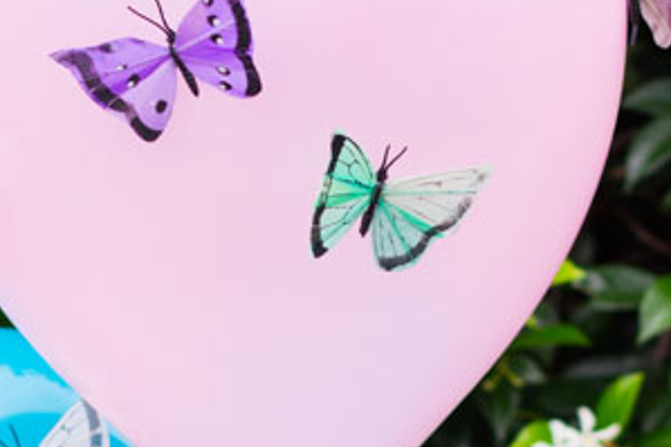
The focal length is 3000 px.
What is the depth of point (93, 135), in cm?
105.6
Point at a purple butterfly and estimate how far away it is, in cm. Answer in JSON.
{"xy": [171, 59], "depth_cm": 103.6}
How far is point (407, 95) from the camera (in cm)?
104.6
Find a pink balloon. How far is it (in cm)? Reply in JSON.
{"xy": [333, 25], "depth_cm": 103.3}
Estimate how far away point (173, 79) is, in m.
1.038
